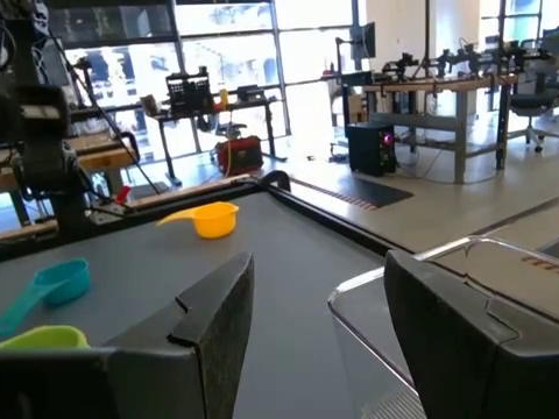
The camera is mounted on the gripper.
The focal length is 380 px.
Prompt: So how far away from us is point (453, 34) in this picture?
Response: 436.1 cm.

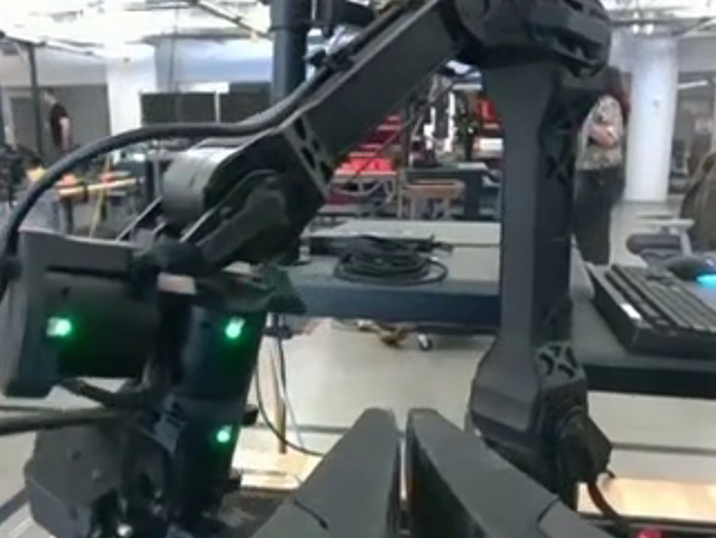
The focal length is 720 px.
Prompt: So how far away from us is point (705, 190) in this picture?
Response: 455.9 cm.

